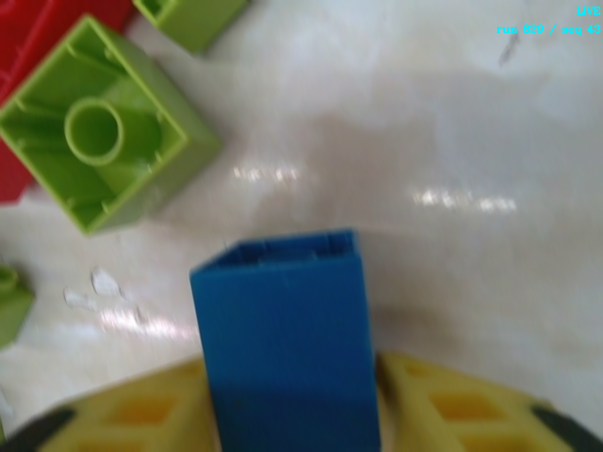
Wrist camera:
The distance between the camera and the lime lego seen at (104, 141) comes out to 0.09 meters.
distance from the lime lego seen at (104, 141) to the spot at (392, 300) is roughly 0.08 meters
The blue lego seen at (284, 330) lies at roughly 0.07 meters from the camera.
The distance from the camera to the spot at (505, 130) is 0.09 meters.
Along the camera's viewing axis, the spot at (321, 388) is 0.07 meters out.
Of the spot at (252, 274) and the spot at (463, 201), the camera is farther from the spot at (463, 201).
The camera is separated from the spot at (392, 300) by 0.09 meters.
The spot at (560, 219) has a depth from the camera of 0.09 meters.
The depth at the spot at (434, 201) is 0.09 meters.
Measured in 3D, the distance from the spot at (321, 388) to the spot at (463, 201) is 0.05 meters.
